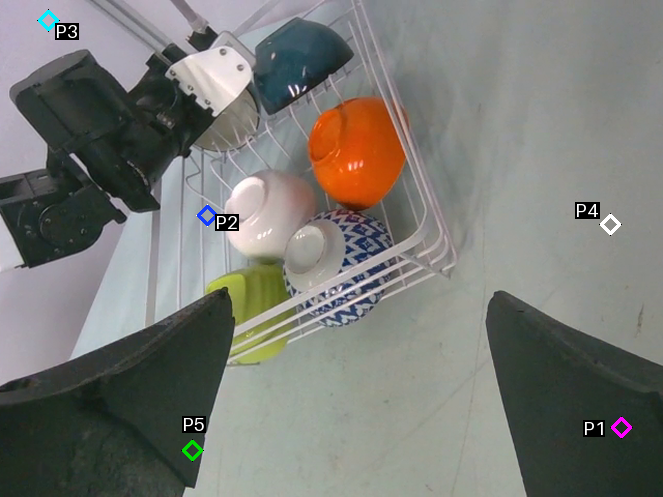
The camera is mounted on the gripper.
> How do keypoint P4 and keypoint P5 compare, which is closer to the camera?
keypoint P5
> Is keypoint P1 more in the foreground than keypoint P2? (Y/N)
Y
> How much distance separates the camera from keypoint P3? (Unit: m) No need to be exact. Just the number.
0.78
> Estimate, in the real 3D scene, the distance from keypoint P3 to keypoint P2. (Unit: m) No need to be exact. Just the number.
0.46
